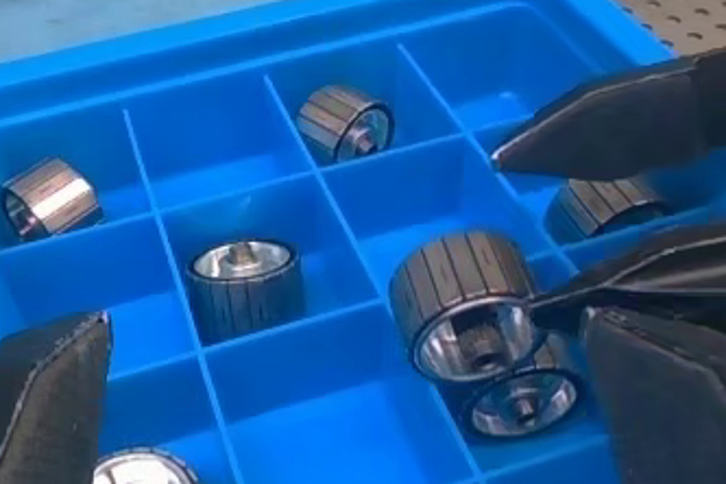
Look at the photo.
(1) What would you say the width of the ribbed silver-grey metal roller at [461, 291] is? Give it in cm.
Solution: Approximately 3.3 centimeters.
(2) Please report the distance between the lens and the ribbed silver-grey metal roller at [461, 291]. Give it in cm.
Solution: Approximately 20.1 centimeters.
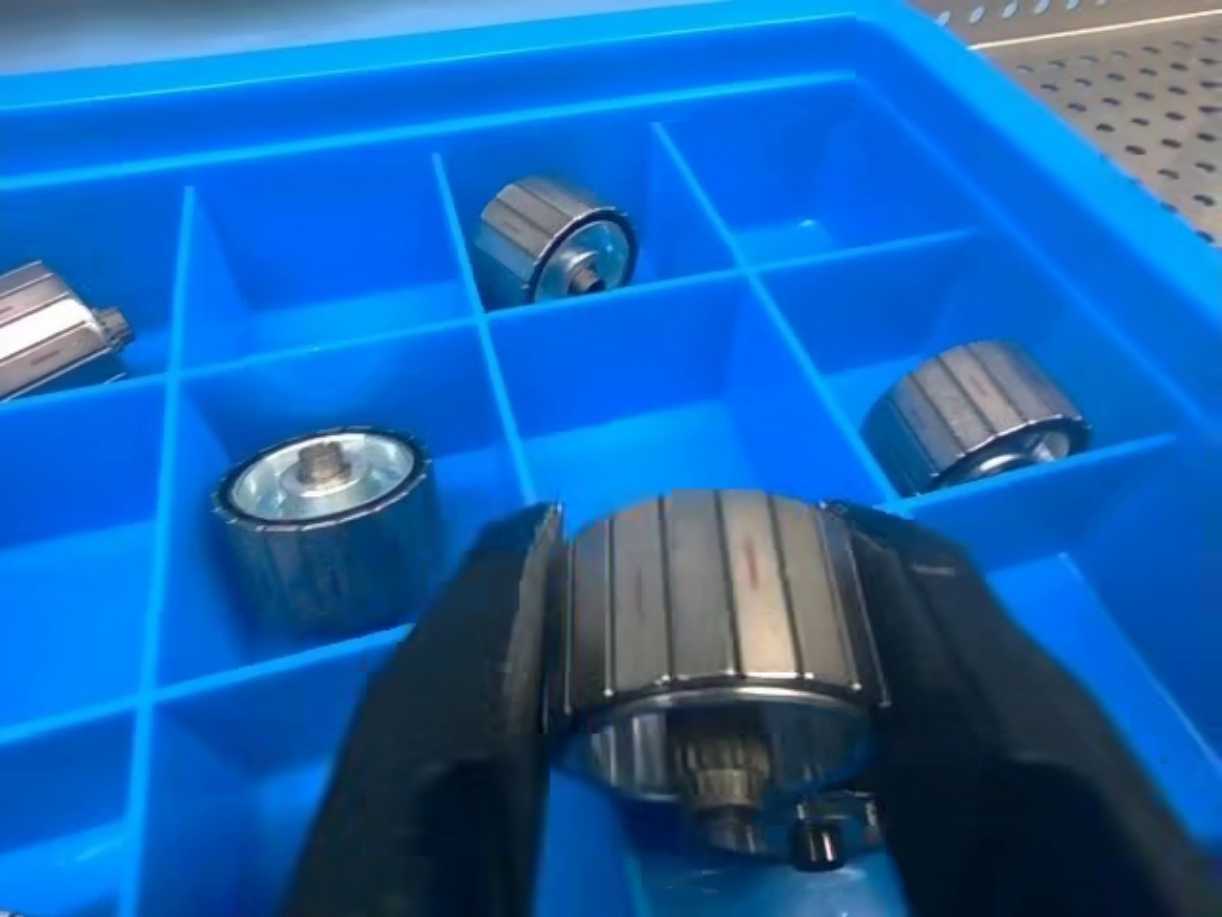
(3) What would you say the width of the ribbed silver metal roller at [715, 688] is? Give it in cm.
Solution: Approximately 3.3 centimeters.
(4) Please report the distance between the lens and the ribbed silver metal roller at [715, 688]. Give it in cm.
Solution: Approximately 7.0 centimeters.
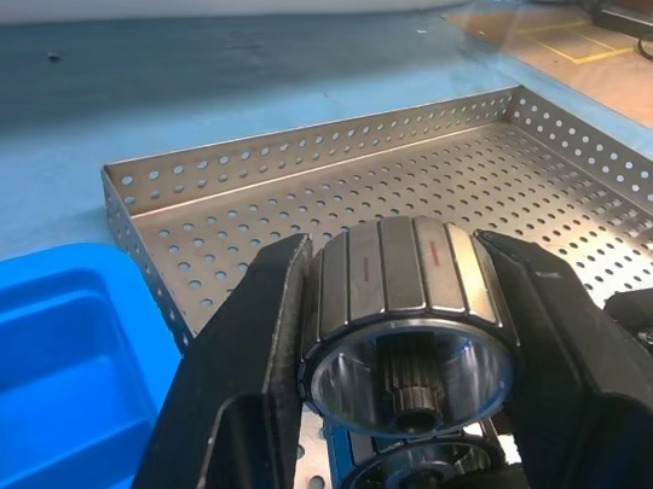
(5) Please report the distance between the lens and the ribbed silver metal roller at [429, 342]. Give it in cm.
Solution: Approximately 7.9 centimeters.
